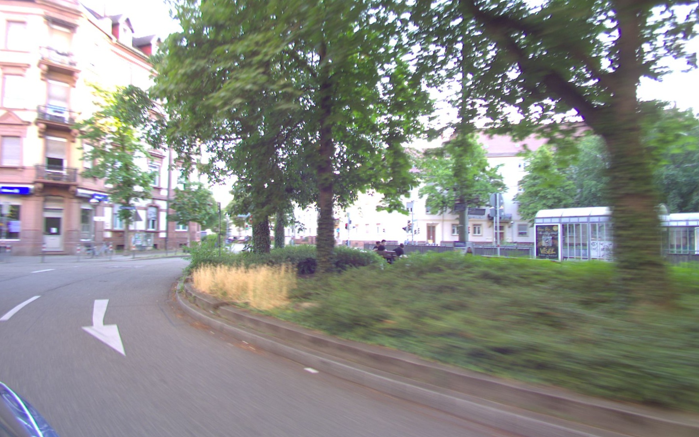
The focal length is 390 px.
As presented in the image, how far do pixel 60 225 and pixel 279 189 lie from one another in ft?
90.3

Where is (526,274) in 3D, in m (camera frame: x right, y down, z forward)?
(3.28, 1.01, 7.36)

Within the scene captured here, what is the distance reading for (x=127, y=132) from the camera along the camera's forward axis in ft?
83.0

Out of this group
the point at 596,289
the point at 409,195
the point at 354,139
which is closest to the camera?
the point at 596,289

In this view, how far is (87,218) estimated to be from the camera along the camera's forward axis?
1124 inches

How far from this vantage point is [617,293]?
6.18 m

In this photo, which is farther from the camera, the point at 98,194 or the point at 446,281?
the point at 98,194

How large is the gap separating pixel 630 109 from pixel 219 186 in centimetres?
1538

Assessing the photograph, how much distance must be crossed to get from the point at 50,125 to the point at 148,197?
707cm

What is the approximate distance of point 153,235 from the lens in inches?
1309

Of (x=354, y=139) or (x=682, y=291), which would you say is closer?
(x=682, y=291)

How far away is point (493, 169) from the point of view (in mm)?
11521

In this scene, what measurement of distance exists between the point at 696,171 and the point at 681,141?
827 cm

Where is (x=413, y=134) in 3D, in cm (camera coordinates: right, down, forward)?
(200, -254, 1227)

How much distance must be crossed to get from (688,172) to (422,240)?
30.1m

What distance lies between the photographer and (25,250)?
2362 centimetres

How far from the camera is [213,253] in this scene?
614 inches

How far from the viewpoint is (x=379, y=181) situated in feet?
36.6

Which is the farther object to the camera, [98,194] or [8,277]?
[98,194]

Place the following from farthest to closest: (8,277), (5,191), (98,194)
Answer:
(98,194) > (5,191) > (8,277)

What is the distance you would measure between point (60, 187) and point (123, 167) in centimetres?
440

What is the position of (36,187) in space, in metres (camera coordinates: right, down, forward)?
(-19.18, -1.85, 23.37)

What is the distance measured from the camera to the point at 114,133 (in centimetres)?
2949
